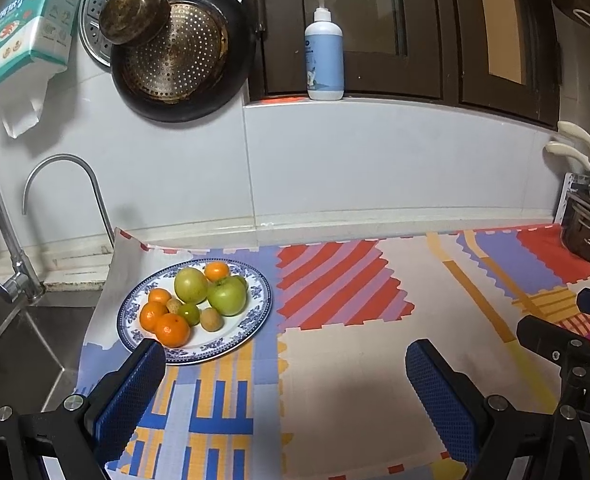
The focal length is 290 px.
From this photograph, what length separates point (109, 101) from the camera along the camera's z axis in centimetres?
37.0

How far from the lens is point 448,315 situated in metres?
0.338

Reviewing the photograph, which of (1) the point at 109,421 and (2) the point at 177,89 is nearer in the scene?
(1) the point at 109,421

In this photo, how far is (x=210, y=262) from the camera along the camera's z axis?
45.9cm

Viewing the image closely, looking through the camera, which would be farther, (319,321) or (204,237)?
(204,237)

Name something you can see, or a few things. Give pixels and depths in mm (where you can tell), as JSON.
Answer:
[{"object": "patterned mat", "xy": [360, 386], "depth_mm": 259}, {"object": "sink", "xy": [4, 353]}]

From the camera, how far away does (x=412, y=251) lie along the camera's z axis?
0.478 m

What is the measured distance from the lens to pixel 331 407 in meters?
0.241

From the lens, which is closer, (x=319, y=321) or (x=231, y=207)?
(x=319, y=321)

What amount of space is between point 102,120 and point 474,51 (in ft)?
2.307

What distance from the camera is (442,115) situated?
16.53 inches

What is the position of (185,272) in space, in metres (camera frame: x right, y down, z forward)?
(-0.147, 0.043, 0.374)

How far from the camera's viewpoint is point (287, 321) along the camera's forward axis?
0.349 m

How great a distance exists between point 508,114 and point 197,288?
2.288ft

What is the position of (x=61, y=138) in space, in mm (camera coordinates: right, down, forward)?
(-423, -195, 383)

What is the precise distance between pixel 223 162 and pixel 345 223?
0.740 ft

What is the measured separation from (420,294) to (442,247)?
15.5 cm

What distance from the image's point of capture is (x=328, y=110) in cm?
41.5
